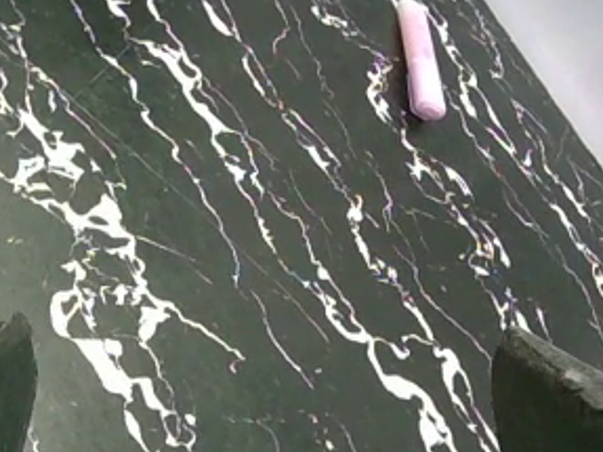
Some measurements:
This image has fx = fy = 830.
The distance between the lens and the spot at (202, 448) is 334 millimetres.
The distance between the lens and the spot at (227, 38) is 483 millimetres.
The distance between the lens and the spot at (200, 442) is 335 millimetres.
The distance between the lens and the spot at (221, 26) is 486 millimetres.
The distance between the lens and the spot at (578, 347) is 552 millimetres.
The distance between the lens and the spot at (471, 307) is 499 millimetres.
